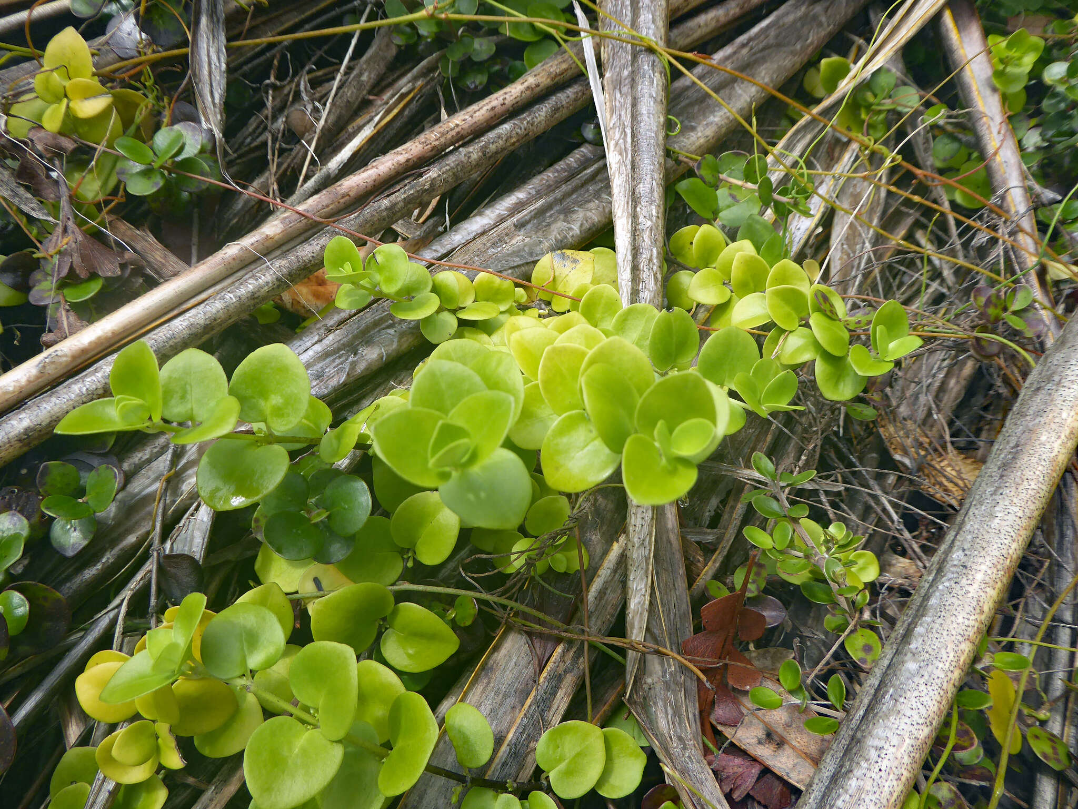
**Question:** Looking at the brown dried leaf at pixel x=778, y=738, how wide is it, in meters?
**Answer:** around 0.030 meters

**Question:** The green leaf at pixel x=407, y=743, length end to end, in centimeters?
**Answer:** around 3.4 centimeters

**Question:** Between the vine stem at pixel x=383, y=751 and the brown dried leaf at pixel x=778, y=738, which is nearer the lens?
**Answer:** the vine stem

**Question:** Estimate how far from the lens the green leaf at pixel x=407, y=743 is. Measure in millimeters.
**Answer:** around 229 millimeters

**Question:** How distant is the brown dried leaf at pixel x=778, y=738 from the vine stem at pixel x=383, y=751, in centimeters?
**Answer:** around 16.7 centimeters

